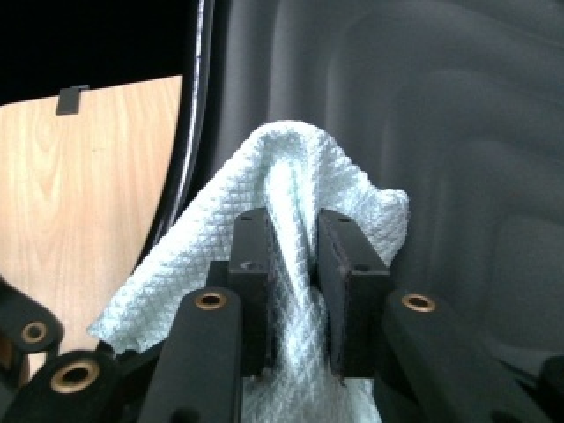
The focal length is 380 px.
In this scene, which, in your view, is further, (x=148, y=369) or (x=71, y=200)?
(x=71, y=200)

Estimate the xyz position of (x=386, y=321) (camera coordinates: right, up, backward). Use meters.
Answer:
(0.019, -0.020, -0.073)

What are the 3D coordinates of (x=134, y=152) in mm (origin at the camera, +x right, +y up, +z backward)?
(-140, 56, -355)

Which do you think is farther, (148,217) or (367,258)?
(148,217)

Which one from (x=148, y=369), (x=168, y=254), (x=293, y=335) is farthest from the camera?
(x=168, y=254)

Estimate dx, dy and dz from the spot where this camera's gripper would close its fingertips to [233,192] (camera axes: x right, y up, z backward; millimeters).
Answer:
(-16, 13, -11)

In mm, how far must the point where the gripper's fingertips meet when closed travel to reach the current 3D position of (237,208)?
21

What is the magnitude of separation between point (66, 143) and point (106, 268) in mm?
154

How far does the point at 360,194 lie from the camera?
140mm

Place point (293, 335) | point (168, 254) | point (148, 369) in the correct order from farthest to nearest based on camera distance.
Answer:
point (168, 254)
point (293, 335)
point (148, 369)

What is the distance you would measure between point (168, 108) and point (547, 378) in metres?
0.40

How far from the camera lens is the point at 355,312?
0.259 ft

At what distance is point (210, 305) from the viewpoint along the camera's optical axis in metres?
0.07

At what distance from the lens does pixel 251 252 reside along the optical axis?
0.275 ft

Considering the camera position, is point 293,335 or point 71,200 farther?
point 71,200

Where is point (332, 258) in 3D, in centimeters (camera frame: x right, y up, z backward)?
(1.1, -1.1, -8.8)

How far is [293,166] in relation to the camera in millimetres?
127

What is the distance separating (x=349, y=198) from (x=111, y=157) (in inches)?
11.16

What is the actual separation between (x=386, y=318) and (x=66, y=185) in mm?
332

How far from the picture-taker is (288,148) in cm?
12.7

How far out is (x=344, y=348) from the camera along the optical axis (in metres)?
0.08

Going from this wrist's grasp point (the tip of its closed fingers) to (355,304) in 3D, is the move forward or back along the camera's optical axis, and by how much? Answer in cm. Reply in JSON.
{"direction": "back", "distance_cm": 3.4}

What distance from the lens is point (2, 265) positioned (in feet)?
0.90

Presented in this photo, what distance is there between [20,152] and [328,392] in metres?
0.38

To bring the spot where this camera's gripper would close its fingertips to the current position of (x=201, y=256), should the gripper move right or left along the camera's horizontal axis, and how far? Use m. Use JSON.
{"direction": "left", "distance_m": 0.026}

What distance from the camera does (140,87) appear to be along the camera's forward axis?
41.7cm

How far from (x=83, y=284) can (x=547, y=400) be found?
0.923 ft
